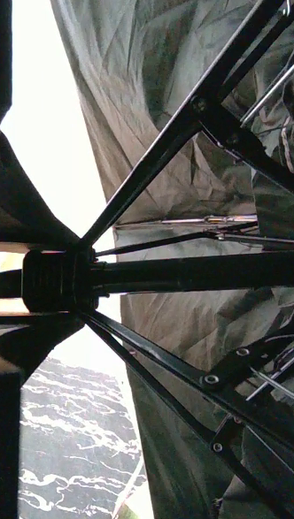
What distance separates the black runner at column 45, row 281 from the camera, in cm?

12.4 centimeters.

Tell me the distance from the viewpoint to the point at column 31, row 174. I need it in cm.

82.6 centimeters.

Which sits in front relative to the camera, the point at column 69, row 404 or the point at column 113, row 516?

The point at column 113, row 516.

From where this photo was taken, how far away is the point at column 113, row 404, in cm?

76.1 centimeters.

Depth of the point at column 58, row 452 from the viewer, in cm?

53.6 centimeters.

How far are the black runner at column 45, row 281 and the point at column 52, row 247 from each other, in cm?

1.3 centimeters.

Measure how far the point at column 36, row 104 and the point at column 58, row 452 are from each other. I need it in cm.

66.5 centimeters.

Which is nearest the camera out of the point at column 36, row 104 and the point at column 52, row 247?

The point at column 52, row 247.

